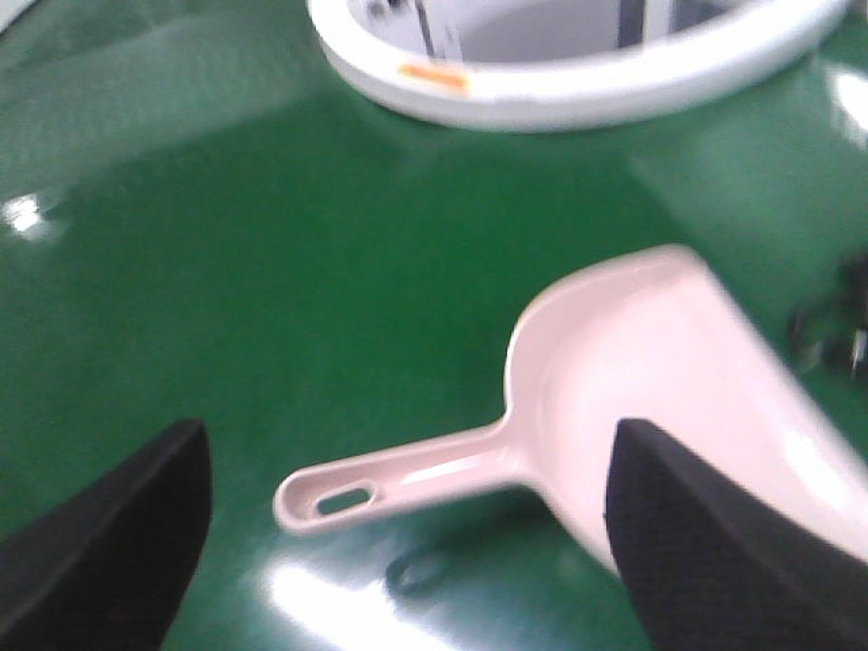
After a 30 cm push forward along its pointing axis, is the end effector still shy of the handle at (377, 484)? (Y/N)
N
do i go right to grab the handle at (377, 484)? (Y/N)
N
